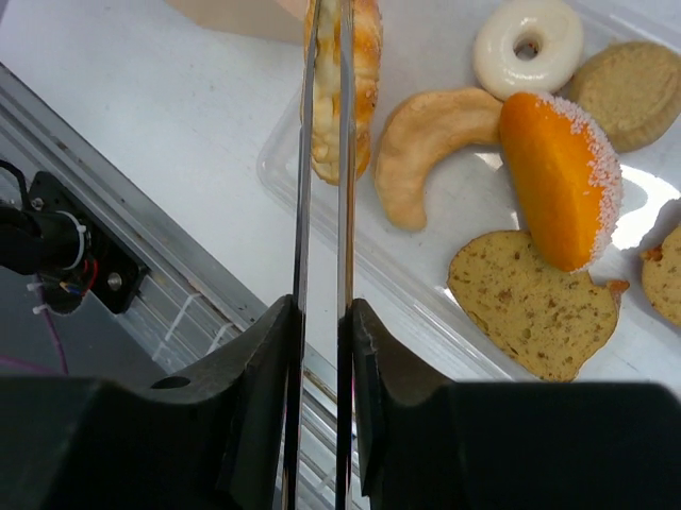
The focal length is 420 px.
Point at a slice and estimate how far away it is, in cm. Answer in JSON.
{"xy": [547, 316], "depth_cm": 28.3}
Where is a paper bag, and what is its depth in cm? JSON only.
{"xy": [275, 20], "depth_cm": 33.3}
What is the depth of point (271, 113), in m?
0.383
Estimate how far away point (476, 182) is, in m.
0.320
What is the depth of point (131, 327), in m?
0.465
